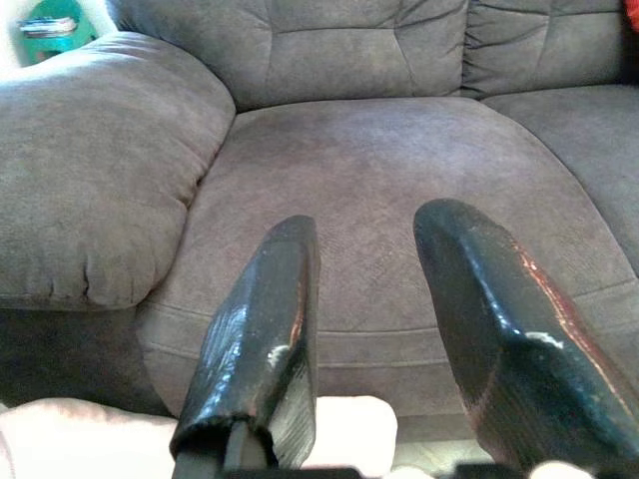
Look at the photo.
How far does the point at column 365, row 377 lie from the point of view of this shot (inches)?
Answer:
15.9 in.
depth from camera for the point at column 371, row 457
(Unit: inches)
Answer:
15.2 in.
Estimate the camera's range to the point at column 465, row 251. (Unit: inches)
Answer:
2.7 in.
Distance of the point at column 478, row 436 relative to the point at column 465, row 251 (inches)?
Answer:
1.4 in.
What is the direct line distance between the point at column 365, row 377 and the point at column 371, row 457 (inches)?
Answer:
2.9 in.
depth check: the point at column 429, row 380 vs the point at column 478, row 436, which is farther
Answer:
The point at column 429, row 380.
